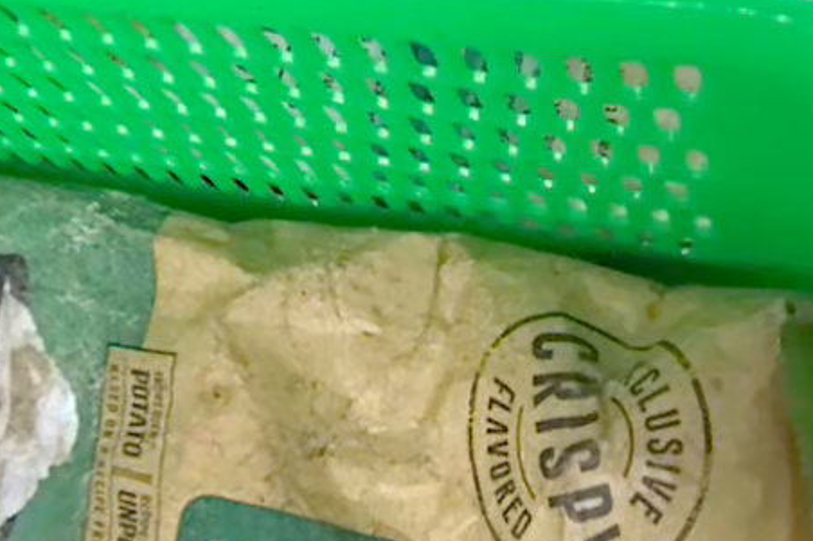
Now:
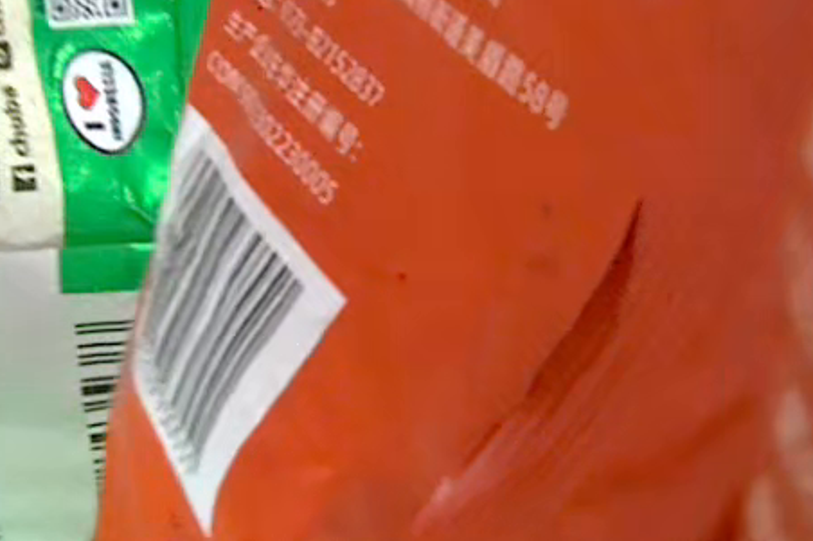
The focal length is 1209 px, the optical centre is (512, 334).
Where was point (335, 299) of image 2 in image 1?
out of view
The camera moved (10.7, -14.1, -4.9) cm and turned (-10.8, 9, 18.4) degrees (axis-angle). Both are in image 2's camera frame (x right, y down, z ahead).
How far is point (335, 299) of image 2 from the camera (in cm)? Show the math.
Match in image 1: out of view, so can't triangulate
Estimated depth ≈ 12.8 cm
